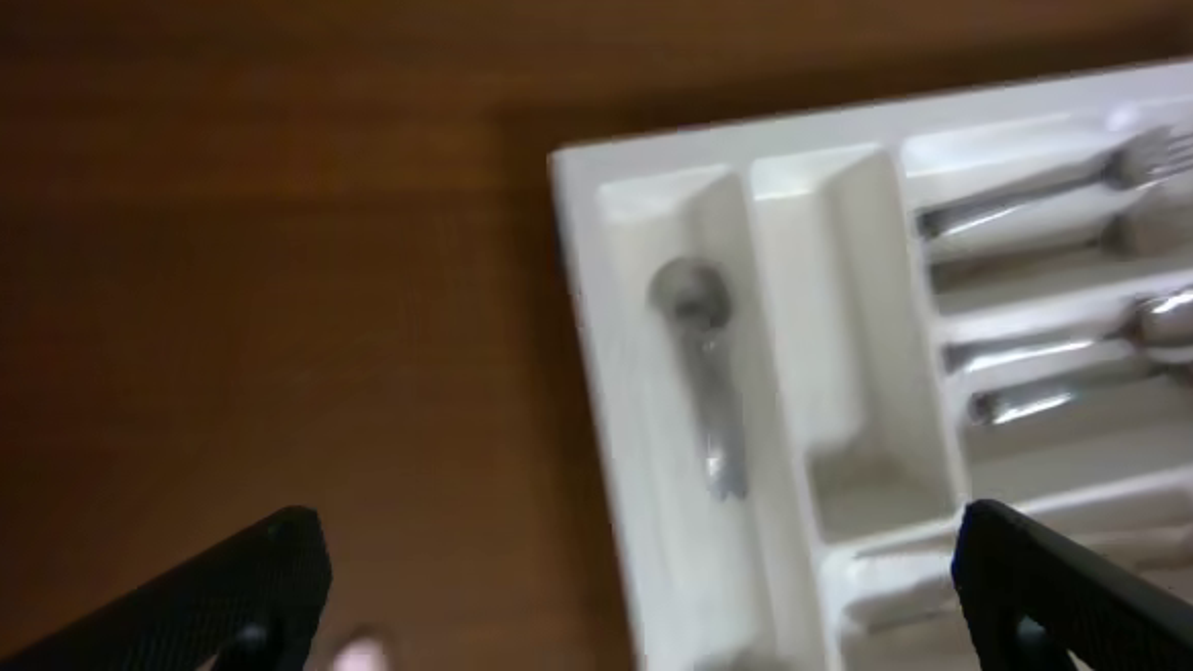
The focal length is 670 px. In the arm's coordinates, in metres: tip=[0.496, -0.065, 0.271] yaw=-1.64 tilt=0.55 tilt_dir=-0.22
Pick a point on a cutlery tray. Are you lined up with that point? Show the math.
Cutlery tray: at (788, 197)
Where the gripper would land: (599, 412)
Offset right in the image ≈ 0.107 m
Offset up in the image ≈ 0.121 m
Image right, in the arm's axes = (cos(yaw), sin(yaw)) = (cos(-1.64), sin(-1.64)) = (-0.069, -0.998)
Image up, in the arm's axes = (-sin(yaw), cos(yaw)) = (0.998, -0.069)
Move = offset right * image right + offset up * image up = 0.107 * (-0.069, -0.998) + 0.121 * (0.998, -0.069) = (0.113, -0.115) m
Target = tip + move = (0.496, -0.065) + (0.113, -0.115) = (0.609, -0.180) m
Distance to move = sqrt(0.113^2 + (-0.115)^2) = 0.161 m
Lined up (within 0.02 m)? 0.161 >= 0.02, so no
